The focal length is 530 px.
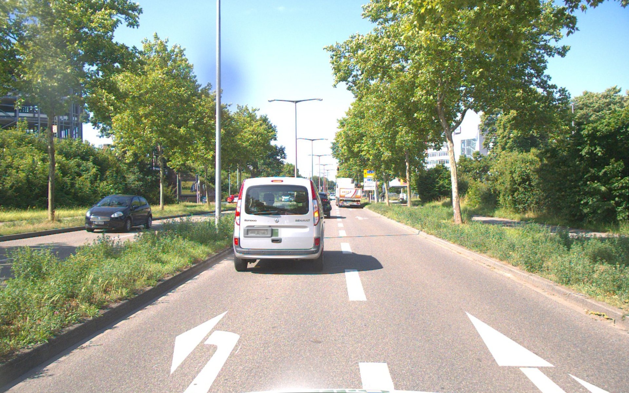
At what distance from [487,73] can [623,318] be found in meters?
14.0

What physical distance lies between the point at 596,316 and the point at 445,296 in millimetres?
1987

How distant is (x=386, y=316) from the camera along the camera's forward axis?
21.5ft

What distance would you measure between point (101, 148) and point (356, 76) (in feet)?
174

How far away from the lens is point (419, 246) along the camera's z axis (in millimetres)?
15500

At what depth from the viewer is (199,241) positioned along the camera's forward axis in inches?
507

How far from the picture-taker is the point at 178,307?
7.09 m

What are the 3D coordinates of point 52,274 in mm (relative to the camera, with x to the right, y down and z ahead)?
(-3391, 983, 6714)

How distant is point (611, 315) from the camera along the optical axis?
6.47m

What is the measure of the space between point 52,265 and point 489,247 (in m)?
9.72

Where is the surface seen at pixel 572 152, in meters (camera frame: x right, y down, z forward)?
(11.85, -1.84, 24.77)

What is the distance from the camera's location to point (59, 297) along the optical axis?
5.71m

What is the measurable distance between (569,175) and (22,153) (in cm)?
4228

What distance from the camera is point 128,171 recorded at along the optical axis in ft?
222

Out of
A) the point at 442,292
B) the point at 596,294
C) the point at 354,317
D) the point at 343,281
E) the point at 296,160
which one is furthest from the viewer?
the point at 296,160

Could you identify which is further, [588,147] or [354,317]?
[588,147]

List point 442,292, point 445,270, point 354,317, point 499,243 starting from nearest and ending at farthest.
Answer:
point 354,317 < point 442,292 < point 445,270 < point 499,243

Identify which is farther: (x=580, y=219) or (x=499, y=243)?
(x=580, y=219)

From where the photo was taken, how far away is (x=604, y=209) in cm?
2289

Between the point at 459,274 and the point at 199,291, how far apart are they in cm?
480

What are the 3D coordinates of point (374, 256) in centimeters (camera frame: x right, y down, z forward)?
(134, 147, 1292)

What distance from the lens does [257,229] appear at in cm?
939

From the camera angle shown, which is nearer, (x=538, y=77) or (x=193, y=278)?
(x=193, y=278)
